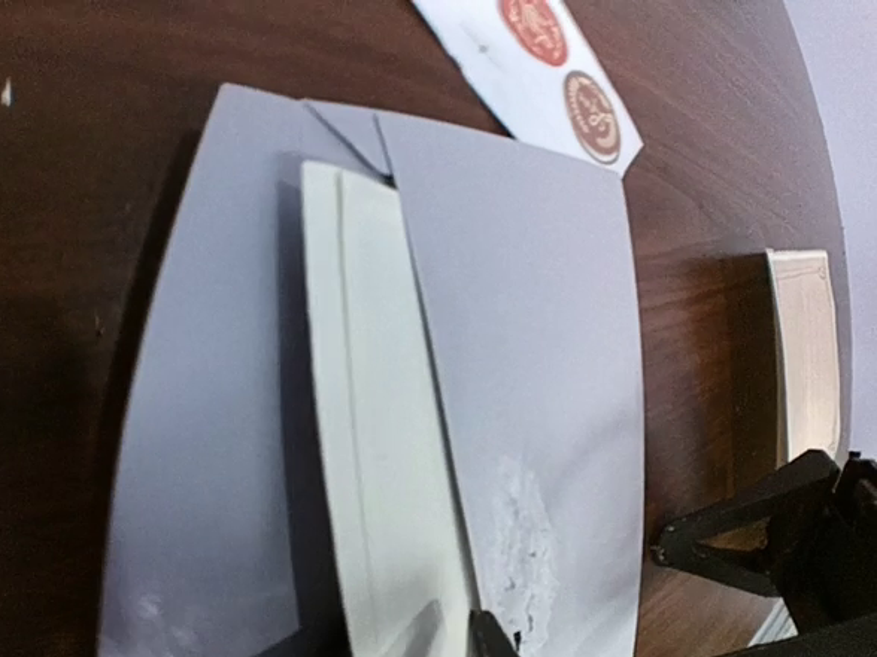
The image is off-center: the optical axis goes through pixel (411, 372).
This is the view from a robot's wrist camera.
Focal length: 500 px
Input: Could you work out the 3D offset from the gripper's fingertips to the envelope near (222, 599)? Three numbers please, in cm, along the camera axes: x right, y down, z forward.
Output: -3.5, -1.3, -1.4
Input: What translation, in cm, carries the fingertip point onto the round sticker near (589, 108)? Express it along the camera axes: x right, y down, z forward.
Output: 5.6, -13.8, 4.7
